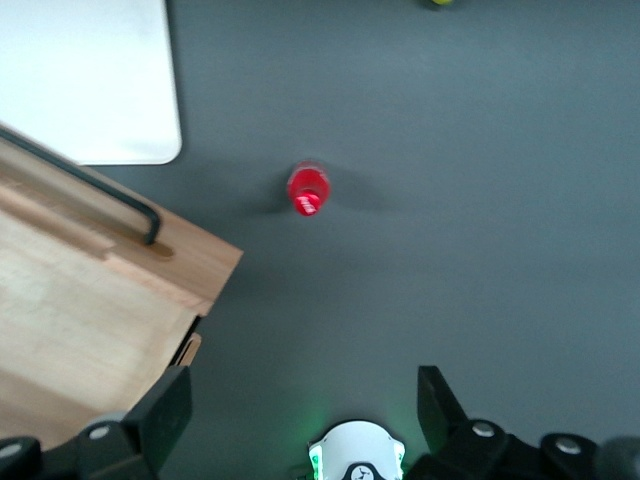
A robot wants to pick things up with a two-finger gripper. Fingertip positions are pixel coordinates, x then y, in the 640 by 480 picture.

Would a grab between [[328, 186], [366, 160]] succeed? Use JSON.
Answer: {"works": false, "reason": "misses"}

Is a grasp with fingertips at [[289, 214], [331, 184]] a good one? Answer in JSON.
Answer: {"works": true}

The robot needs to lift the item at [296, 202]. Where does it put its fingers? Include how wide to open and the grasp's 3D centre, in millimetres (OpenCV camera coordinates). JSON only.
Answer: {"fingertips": [[282, 215], [331, 174]], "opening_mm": 75, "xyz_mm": [-21, -52, 449]}

